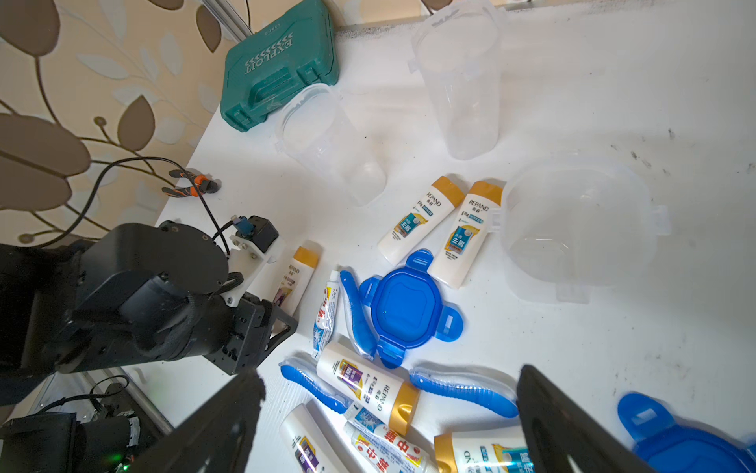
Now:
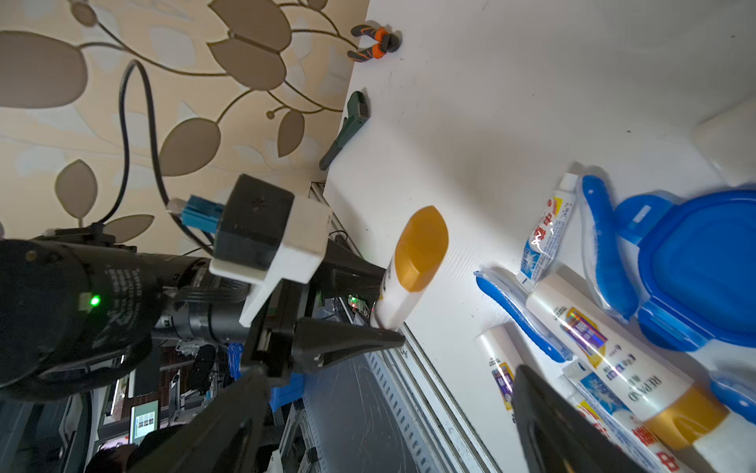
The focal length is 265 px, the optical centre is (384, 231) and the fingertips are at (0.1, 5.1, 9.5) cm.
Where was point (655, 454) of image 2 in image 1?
[397, 445]
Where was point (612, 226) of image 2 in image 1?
[358, 299]
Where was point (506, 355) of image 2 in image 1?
[306, 428]
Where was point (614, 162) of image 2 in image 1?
[355, 263]
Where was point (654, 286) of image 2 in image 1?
[380, 329]
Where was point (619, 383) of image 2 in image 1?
[372, 402]
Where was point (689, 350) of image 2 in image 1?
[400, 363]
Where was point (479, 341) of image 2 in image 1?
[283, 428]
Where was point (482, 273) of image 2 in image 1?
[285, 361]
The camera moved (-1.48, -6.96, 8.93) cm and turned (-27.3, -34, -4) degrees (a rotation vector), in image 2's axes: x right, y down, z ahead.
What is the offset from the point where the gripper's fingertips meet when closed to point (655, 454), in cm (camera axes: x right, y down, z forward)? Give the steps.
Same point in image 1: (397, 445)
Lens distortion: small
Without the rotation = (397, 445) rotated by (27.3, 34, 4) degrees = (546, 310)
Parallax in y = 310 - 454 = -144 px
Pixels from centre = 310 - 231 = 79 px
Depth = (focal length * move down - pixels from centre * move ahead) / parallax = (265 * (-6.96) - 79 * 8.93) / (-144) = (-1844.4 - 705.47) / (-144) = -2549.87 / (-144) = 17.7 cm
Right of the camera: about 18.1 cm
Down from the camera: about 14.0 cm
Offset = (right, down, depth) - fingertips = (18.1, 14.0, 17.7) - (0.1, 5.1, 9.5) = (18.0, 8.9, 8.2) cm
Between the fingers? no
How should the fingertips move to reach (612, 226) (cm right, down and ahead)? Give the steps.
Same point in image 1: (358, 299)
Lens distortion: small
Without the rotation = (358, 299) rotated by (27.3, 34, 4) degrees = (530, 171)
Parallax in x = 530 - 612 = -82 px
Pixels from centre = 530 - 384 = 146 px
Depth = (focal length * move right - pixels from centre * move ahead) / parallax = (265 * (-1.48) - 146 * 8.93) / (-82) = (-392.2 - 1303.78) / (-82) = -1695.98 / (-82) = 20.7 cm
Right of the camera = (x - centre x) * depth / focal length = (612 - 384) * 20.7 / 265 = 17.8 cm
Down from the camera = (y - centre y) * depth / focal length = (226 - 231) * 20.7 / 265 = -0.4 cm
Offset = (right, down, depth) - fingertips = (17.8, -0.4, 20.7) - (0.1, 5.1, 9.5) = (17.7, -5.5, 11.2) cm
Between the fingers? no
